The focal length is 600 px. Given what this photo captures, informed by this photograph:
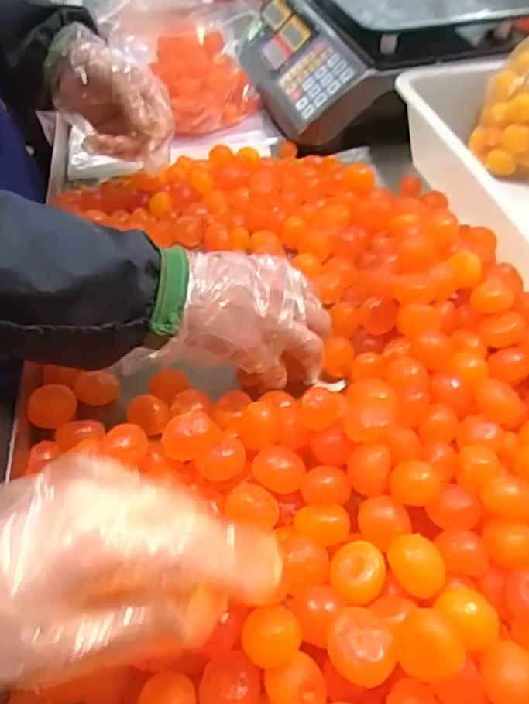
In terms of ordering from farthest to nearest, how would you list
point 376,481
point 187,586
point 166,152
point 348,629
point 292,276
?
point 166,152 → point 292,276 → point 376,481 → point 348,629 → point 187,586

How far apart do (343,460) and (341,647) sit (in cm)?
12.4

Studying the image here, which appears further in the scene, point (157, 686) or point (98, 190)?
point (98, 190)

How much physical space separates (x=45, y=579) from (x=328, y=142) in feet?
2.02

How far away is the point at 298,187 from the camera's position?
2.138 ft

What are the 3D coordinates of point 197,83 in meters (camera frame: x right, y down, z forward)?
(-0.080, -0.319, 0.701)

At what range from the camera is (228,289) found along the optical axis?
417 millimetres

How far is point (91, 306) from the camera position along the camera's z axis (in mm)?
364

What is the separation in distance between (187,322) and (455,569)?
22.8cm

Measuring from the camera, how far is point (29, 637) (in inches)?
8.60

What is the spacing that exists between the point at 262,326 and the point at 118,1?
49.9 centimetres

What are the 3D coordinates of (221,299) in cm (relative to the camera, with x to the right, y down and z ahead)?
(-3.0, -3.7, 41.6)

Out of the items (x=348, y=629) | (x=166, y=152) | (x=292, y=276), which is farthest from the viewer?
(x=166, y=152)

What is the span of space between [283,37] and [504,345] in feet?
1.83

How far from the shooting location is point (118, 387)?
0.47 metres

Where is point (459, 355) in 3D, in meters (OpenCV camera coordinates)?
(0.143, 0.002, 0.439)

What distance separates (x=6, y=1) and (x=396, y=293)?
1.562 feet

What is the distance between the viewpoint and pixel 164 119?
0.57 meters

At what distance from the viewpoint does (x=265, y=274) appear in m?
0.43

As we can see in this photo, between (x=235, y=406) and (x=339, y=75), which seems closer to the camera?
(x=235, y=406)

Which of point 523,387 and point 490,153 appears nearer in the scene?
point 523,387

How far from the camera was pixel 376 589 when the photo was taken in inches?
13.08

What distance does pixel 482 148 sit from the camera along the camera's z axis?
2.173 ft
